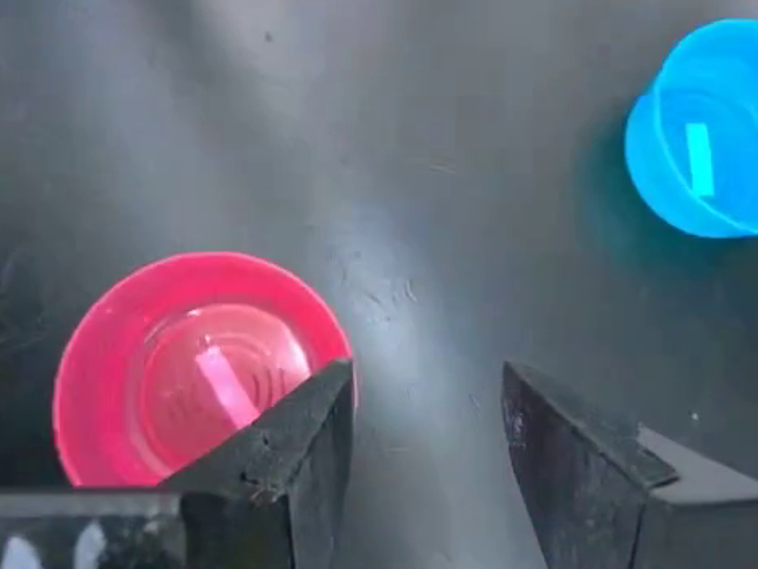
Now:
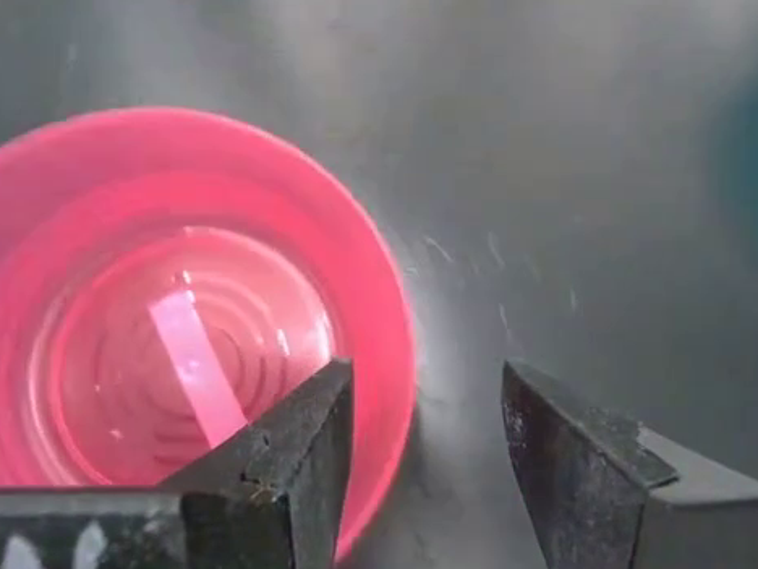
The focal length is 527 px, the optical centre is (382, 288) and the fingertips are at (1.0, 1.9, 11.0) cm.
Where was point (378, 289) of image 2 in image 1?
[331, 335]
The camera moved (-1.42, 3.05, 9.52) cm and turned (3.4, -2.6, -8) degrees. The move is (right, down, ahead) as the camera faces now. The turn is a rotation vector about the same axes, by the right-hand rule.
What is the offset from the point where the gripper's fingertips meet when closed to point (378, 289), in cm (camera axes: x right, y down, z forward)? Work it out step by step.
Match in image 1: (331, 335)
Lens distortion: small
With the camera's turn undone = (331, 335) rotated by (-3.4, 2.6, 8) degrees = (346, 360)
Parallax in y = 360 - 289 = 71 px
Pixels from centre = 360 - 288 = 72 px
Depth = (focal length * move down - pixels from centre * move ahead) / parallax = (527 * 3.05 - 72 * 9.52) / 71 = (1607.35 - 685.44) / 71 = 921.91 / 71 = 13.0 cm
Right of the camera = (x - centre x) * depth / focal length = (378 - 382) * 13.0 / 527 = -0.1 cm
Down from the camera = (y - centre y) * depth / focal length = (289 - 288) * 13.0 / 527 = 0.0 cm
From the fingertips = (right, down, depth) - fingertips = (-0.1, 0.0, 13.0) - (1.0, 1.9, 11.0) = (-1.1, -1.9, 2.0) cm
If I closed now, would that point be between the fingertips? no
